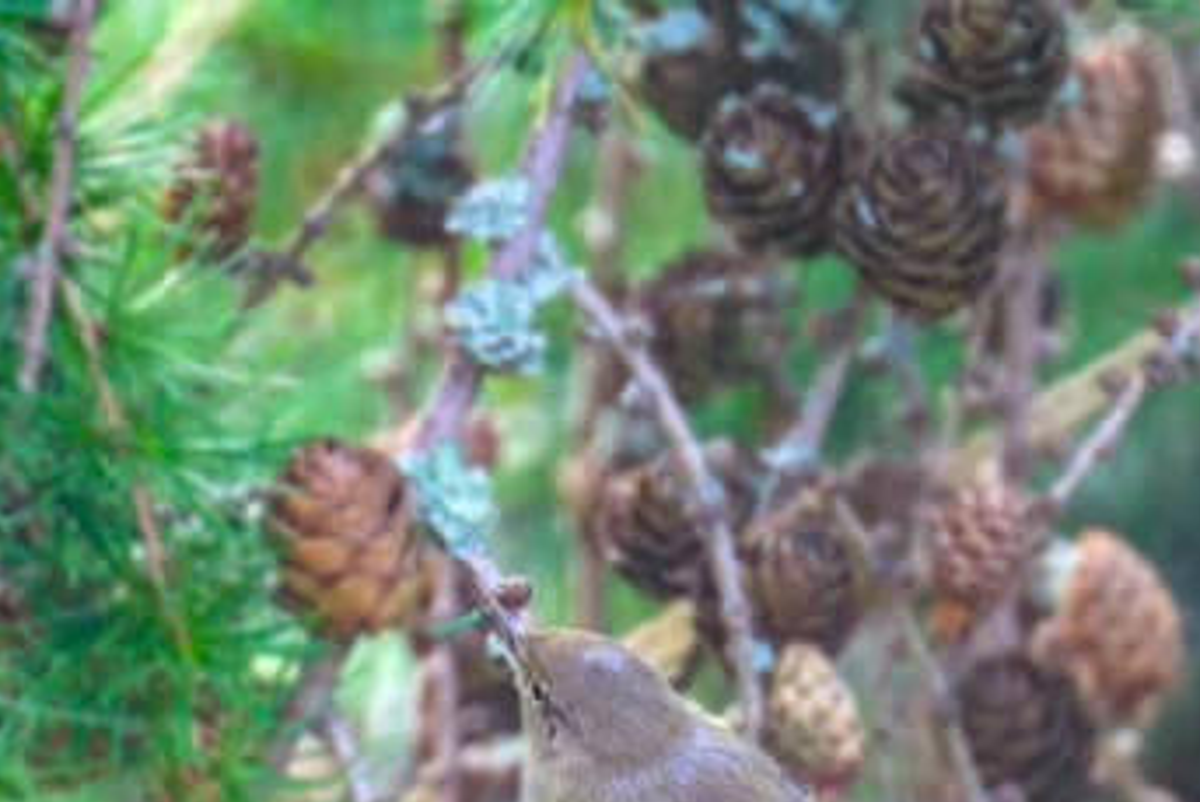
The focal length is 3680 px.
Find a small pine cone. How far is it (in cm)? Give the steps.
Location: (348, 541)
Edges: (320, 439), (372, 632)
Apparent size = sqrt((372 - 320)**2 + (632 - 439)**2) = 200 px
Physical size ~ 2.7 cm
Distance = focal length * physical size / apparent size = 3680 * 2.7 / 200 = 49.7 cm
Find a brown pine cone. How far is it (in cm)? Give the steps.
Location: (1100, 138)
Edges: (1065, 218), (1142, 40)
Apparent size = sqrt((1142 - 1065)**2 + (218 - 40)**2) = 194 px
Physical size ~ 3.1 cm
Distance = focal length * physical size / apparent size = 3680 * 3.1 / 194 = 58.8 cm
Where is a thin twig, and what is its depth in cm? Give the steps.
Location: (690, 492)
Edges: (586, 281), (760, 730)
Apparent size = sqrt((760 - 586)**2 + (730 - 281)**2) = 482 px
Physical size ~ 6.6 cm
Distance = focal length * physical size / apparent size = 3680 * 6.6 / 482 = 50.4 cm
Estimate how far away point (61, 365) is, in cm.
51.3
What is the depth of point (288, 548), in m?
0.498
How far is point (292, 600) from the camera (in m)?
0.503
